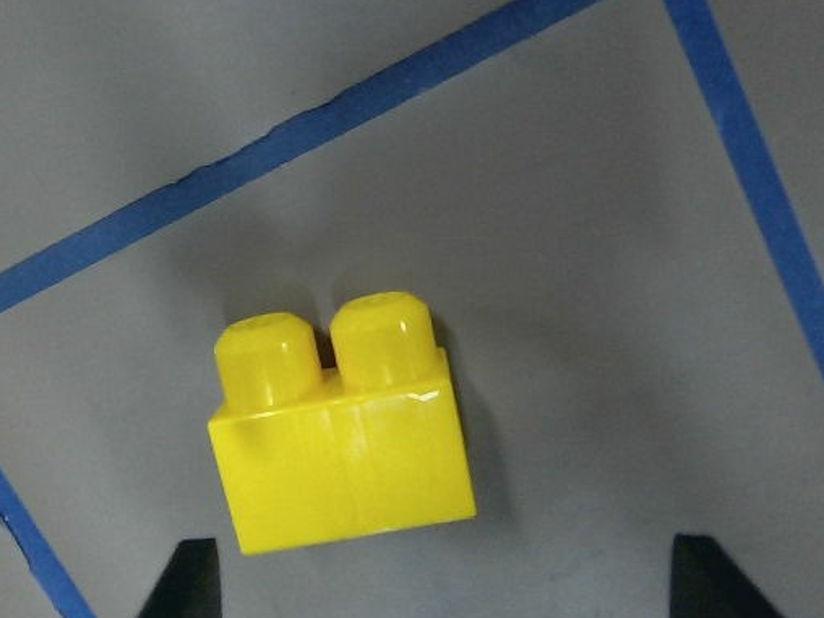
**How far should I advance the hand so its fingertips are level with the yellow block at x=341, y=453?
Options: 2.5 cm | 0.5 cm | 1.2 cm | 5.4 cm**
2.5 cm

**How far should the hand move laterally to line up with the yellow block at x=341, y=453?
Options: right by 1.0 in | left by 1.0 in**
left by 1.0 in

